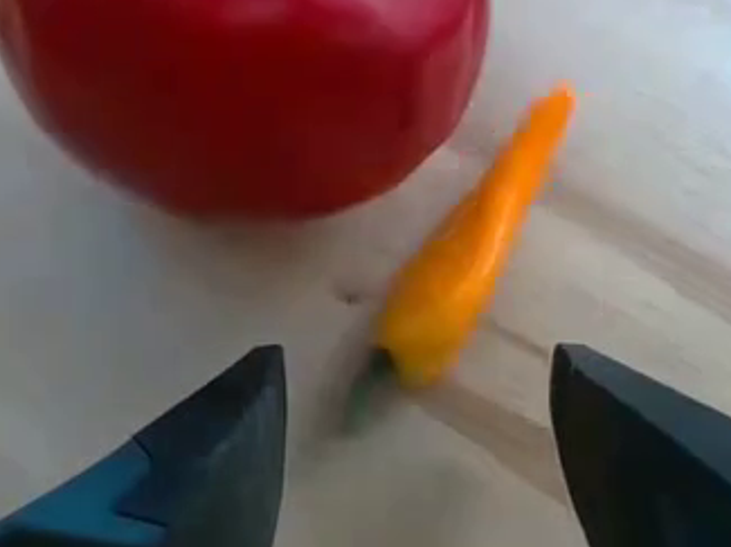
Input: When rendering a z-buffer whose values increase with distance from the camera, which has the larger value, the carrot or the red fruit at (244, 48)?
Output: the carrot
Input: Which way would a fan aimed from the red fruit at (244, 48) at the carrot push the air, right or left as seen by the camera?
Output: right
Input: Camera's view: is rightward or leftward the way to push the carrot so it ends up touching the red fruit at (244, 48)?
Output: leftward
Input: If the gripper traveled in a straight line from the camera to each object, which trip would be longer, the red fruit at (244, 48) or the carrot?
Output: the carrot
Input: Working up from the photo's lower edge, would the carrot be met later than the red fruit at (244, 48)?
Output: no
